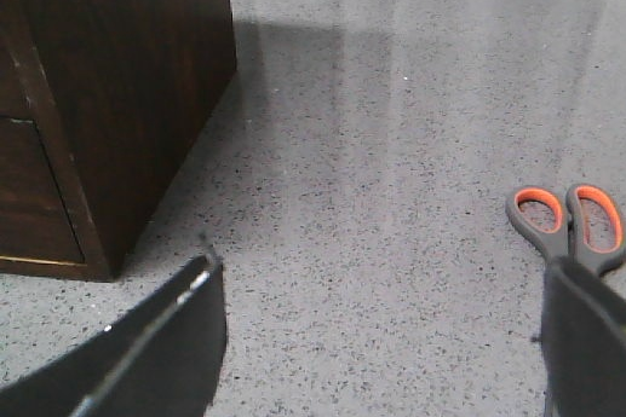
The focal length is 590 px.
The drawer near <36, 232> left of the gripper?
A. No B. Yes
B.

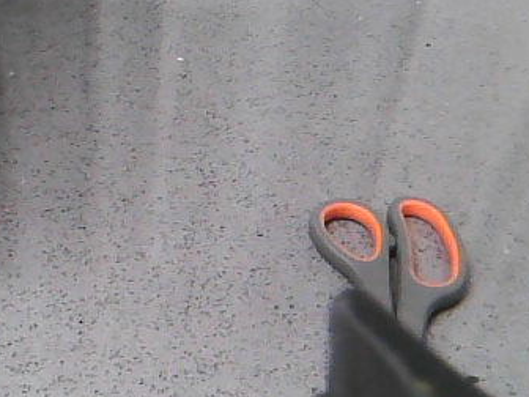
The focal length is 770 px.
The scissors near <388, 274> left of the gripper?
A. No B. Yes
A.

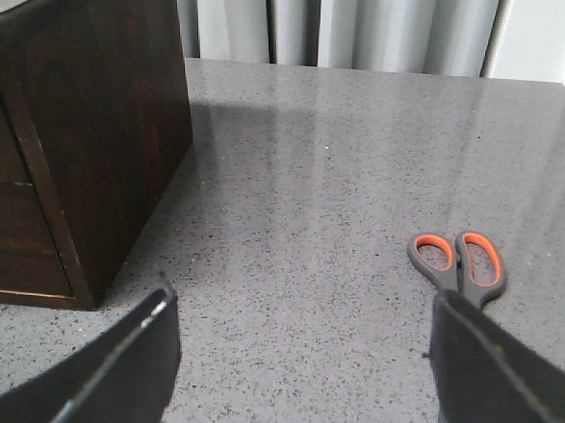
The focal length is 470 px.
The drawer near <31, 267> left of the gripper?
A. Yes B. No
A.

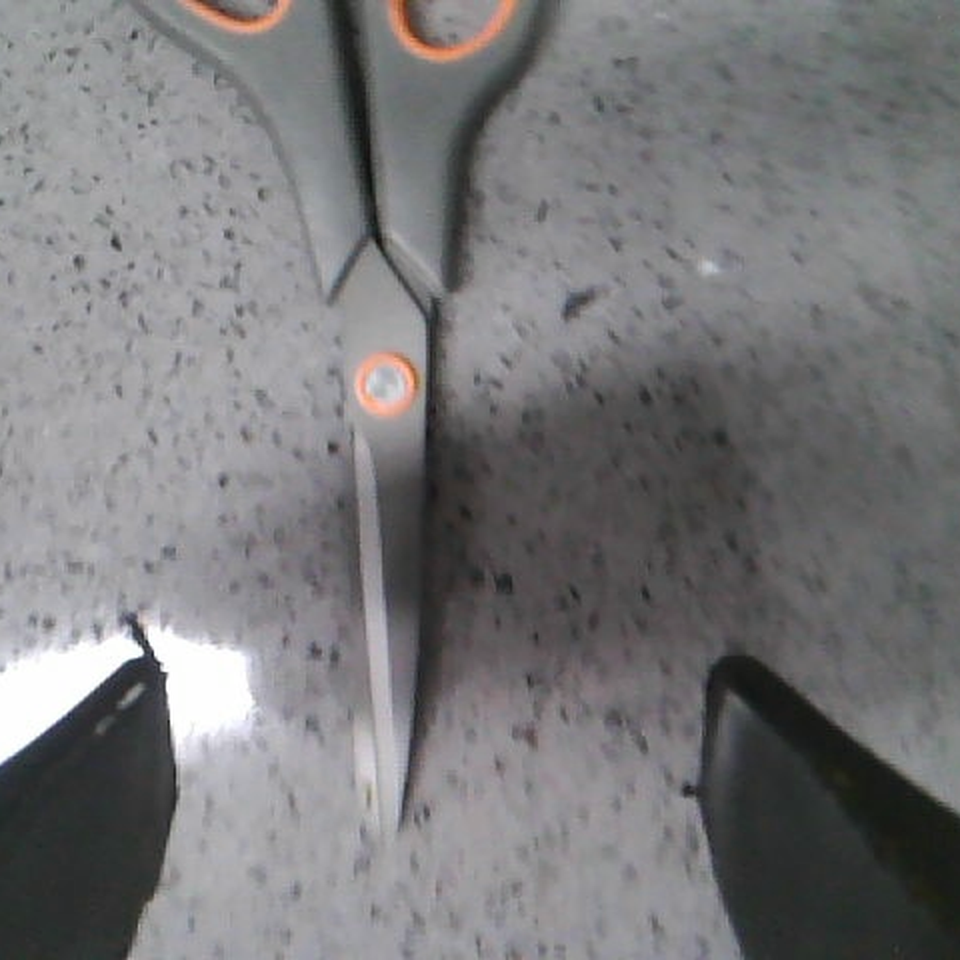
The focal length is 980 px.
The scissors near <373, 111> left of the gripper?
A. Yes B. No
A.

